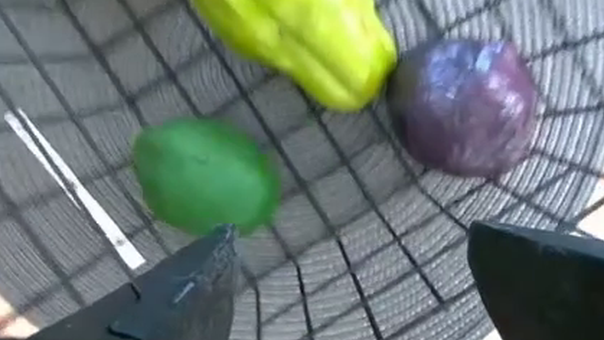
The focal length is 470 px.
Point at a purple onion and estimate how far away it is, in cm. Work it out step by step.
Pixel: (467, 103)
Opposite edges: (388, 101), (536, 112)
Size in the image = sqrt((536 - 388)^2 + (112 - 101)^2) = 148 px
Actual size: about 6.3 cm
Depth = focal length * actual size / size in the image = 470 * 6.3 / 148 = 20.0 cm
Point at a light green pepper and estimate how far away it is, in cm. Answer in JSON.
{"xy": [291, 0], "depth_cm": 18.5}
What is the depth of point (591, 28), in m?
0.248
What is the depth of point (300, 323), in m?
0.257
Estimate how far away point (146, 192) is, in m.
0.217
